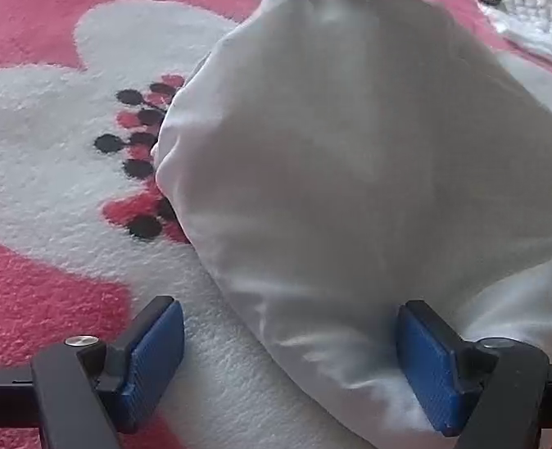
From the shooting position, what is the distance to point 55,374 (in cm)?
9.7

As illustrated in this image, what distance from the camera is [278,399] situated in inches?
5.96

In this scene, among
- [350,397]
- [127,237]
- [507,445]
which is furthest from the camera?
[127,237]

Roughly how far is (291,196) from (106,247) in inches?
2.34

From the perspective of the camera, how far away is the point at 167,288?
17.2 cm

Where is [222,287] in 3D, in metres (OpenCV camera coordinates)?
(-0.014, 0.016, 0.159)

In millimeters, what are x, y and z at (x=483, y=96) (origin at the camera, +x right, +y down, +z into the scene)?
(57, -35, 162)

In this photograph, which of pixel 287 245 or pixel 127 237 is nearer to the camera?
pixel 287 245

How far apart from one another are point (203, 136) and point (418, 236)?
6.1cm

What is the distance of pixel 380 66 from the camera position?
6.11 inches

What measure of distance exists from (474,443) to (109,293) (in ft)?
0.374

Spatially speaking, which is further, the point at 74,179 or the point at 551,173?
the point at 74,179

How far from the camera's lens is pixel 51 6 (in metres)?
0.262

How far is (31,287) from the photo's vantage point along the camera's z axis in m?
0.155

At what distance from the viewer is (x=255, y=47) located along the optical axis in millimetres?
153

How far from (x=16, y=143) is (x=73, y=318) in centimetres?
7.2

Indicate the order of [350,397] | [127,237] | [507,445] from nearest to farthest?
[507,445], [350,397], [127,237]

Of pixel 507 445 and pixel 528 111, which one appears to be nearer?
pixel 507 445

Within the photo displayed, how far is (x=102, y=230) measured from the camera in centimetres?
18.0

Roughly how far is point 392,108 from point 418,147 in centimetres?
1.3

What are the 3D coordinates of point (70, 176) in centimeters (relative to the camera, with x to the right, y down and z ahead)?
(-6.6, -1.5, 19.1)

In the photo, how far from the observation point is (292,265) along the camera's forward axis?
6.03 inches

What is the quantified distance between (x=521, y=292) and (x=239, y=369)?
0.076 metres
